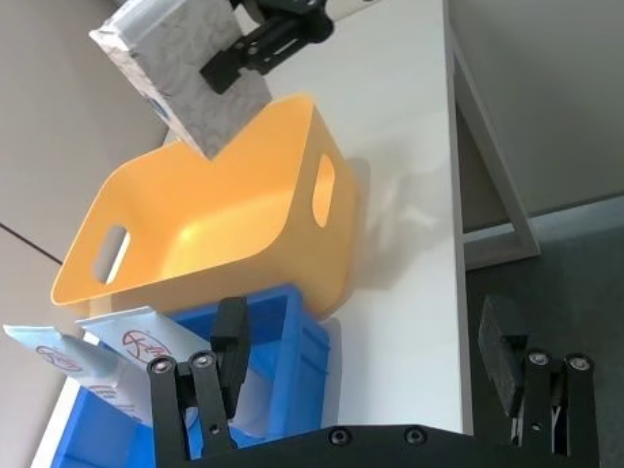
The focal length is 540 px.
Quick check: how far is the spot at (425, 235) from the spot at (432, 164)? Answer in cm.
8.8 cm.
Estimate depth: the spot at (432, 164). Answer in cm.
53.3 cm.
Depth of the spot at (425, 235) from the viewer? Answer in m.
0.484 m.
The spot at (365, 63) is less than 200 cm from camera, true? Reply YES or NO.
YES.
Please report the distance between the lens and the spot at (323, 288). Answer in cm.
46.9 cm.
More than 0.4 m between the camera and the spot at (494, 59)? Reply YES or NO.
YES.
